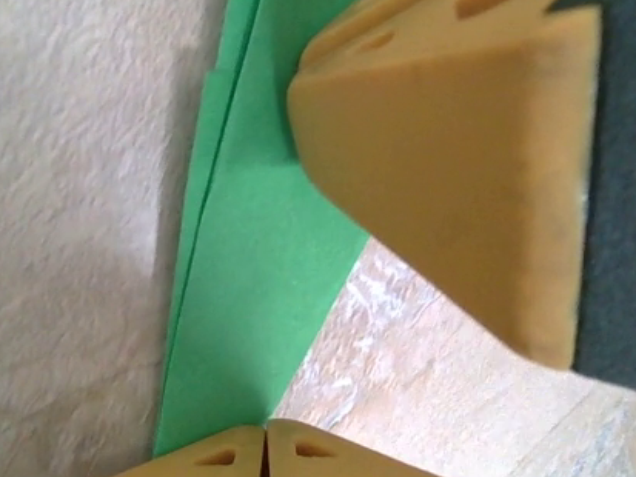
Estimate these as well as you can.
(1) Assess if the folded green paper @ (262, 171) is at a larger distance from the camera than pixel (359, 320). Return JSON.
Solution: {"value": false}
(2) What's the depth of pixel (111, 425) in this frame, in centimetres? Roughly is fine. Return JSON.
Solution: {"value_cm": 8}
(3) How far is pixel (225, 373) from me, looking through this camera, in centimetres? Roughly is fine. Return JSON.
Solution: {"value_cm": 8}
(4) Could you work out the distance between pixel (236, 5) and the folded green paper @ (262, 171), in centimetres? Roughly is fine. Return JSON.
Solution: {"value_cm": 2}
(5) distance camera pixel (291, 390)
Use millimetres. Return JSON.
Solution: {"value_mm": 97}
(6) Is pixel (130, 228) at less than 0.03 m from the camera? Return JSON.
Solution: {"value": false}
